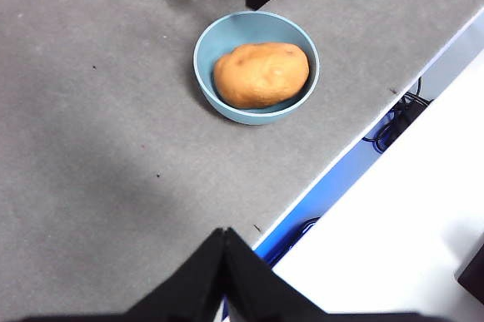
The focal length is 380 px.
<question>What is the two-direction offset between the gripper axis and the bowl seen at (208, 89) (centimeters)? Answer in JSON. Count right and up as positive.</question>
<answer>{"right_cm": -1.6, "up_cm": 0.8}</answer>
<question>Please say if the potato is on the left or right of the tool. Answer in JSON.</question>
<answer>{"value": "right"}</answer>
